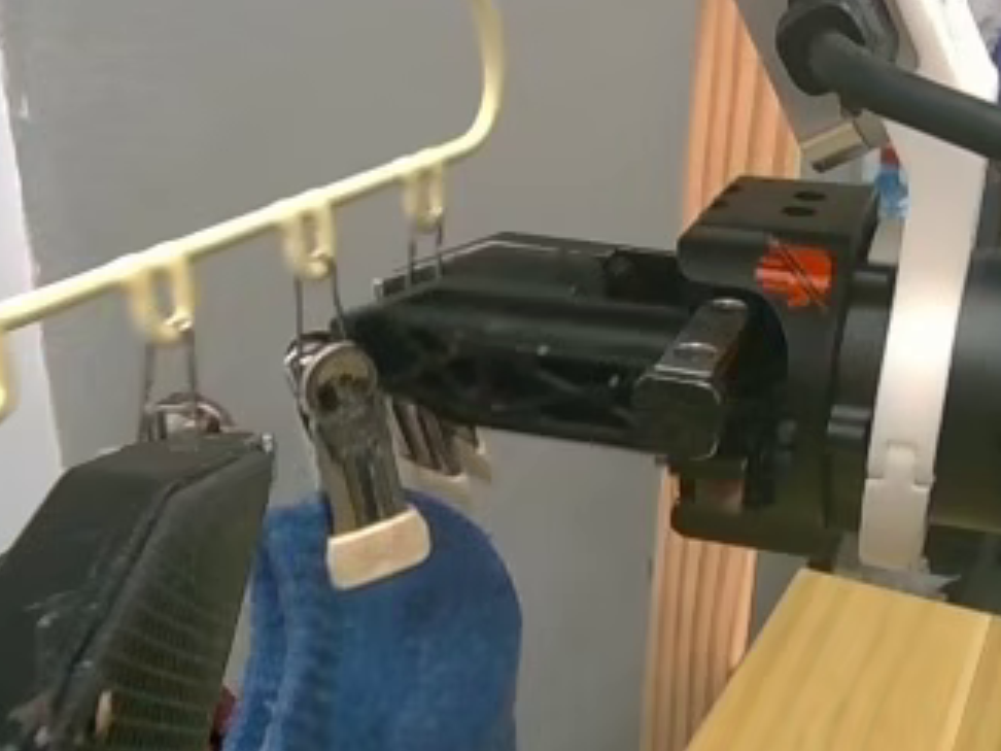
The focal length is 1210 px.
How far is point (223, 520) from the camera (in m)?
0.09
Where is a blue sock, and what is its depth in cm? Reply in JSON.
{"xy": [332, 746], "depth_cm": 20.6}
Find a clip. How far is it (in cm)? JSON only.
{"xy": [381, 539], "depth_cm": 20.4}
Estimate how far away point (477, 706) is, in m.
0.22
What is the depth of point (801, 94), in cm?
18.7
